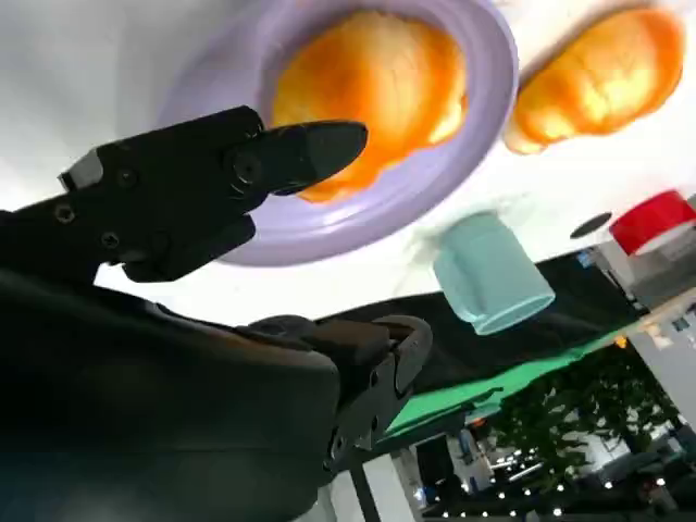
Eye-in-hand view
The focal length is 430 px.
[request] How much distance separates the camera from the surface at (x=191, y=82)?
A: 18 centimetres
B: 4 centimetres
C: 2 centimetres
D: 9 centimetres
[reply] A
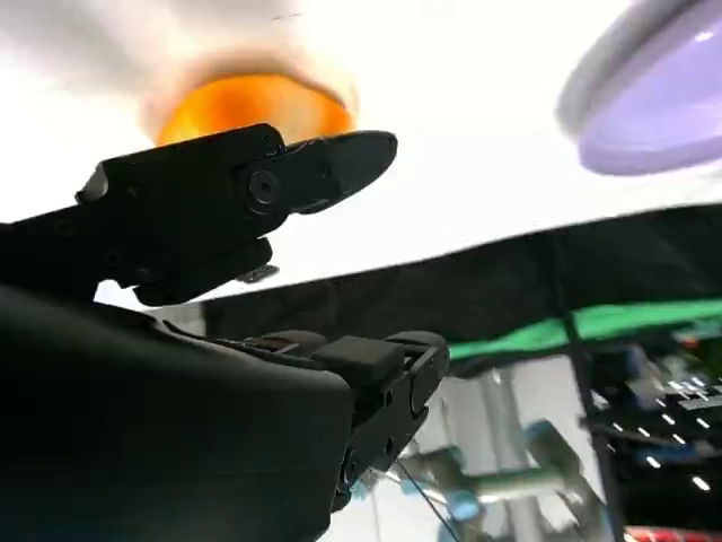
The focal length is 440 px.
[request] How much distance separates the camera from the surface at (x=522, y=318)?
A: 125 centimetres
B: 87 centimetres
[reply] B
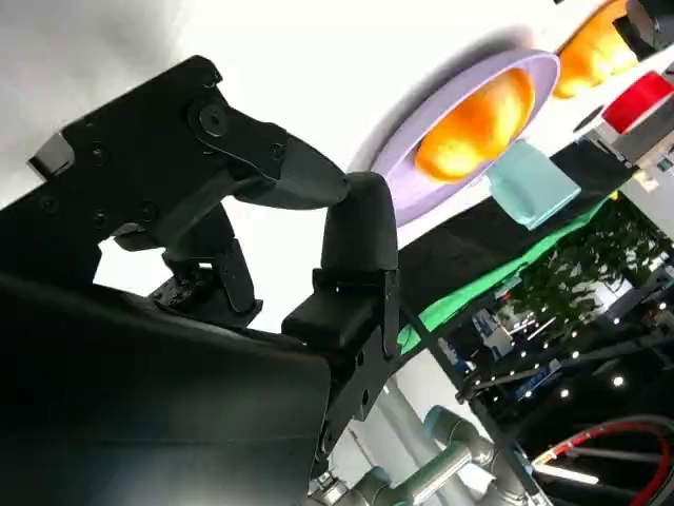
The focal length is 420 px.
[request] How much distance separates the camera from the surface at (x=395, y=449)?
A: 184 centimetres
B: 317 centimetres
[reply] A
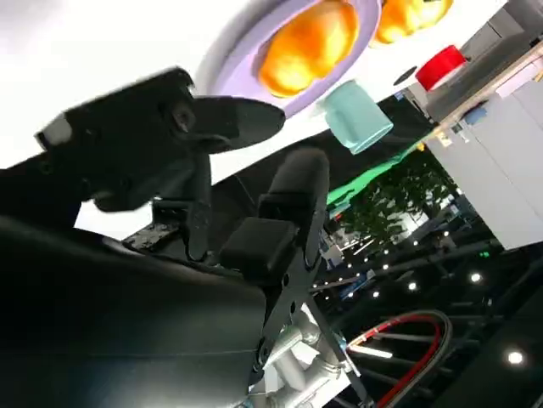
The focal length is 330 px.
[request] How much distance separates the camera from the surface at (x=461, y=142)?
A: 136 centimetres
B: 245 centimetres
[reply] B
